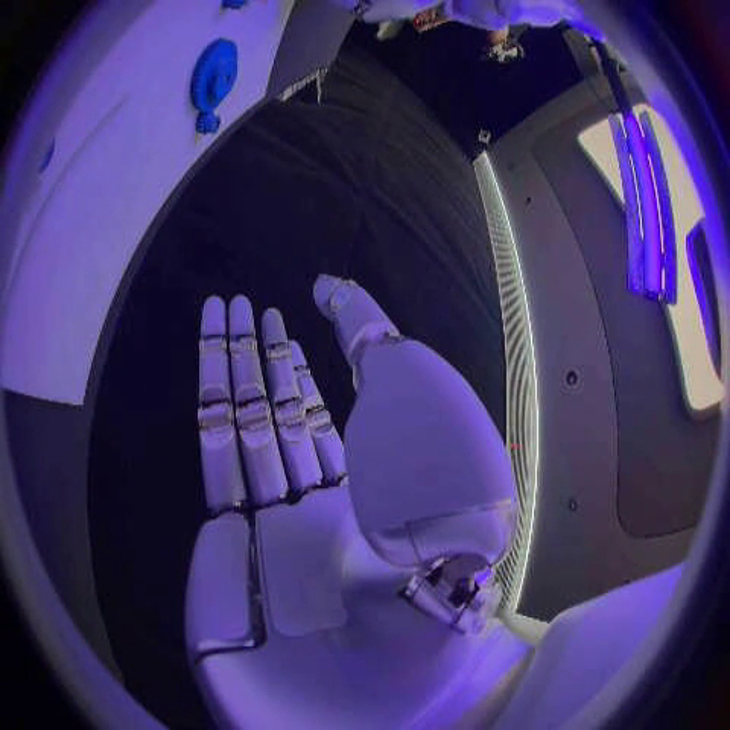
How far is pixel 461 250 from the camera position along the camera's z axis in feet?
4.091

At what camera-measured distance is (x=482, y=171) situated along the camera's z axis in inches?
77.89

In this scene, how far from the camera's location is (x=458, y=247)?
1.226m

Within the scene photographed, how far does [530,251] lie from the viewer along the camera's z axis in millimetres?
1481

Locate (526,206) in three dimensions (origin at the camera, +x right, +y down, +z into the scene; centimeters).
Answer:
(172.6, -131.8, 149.2)

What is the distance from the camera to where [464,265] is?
1.237 m

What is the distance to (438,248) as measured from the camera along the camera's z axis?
1.067m

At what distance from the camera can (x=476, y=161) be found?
2.055m

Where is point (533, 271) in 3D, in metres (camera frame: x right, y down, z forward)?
(1.596, -0.690, 1.450)

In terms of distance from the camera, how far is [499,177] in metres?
1.807

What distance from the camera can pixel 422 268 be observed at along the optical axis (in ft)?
3.084
